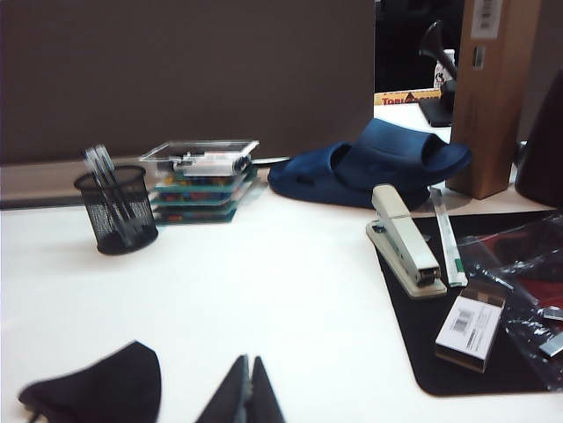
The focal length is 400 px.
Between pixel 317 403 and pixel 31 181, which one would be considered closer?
pixel 317 403

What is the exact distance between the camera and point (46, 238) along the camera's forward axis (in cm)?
61.2

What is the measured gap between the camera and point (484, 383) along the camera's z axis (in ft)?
1.00

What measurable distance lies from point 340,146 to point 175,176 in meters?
0.27

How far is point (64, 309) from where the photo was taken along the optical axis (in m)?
0.44

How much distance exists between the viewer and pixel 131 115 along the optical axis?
773mm

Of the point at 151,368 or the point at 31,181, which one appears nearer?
the point at 151,368

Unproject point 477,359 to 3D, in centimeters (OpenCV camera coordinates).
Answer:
(14.7, 11.5, 31.0)

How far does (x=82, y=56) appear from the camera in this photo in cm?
72.8

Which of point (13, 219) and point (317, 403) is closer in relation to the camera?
point (317, 403)

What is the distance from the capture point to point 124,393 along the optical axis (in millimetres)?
329

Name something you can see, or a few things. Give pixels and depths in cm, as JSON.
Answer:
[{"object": "stapler", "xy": [405, 242], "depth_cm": 41.8}, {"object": "mask", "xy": [101, 388], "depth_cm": 33.5}, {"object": "blue slipper", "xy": [369, 163], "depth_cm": 57.1}]

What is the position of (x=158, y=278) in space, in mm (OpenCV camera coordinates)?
(-154, 82, 482)

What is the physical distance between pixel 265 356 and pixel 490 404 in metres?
0.18

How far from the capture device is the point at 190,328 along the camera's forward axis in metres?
0.40

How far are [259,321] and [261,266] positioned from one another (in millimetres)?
97

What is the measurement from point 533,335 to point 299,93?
1.790ft

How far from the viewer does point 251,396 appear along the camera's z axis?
83 mm
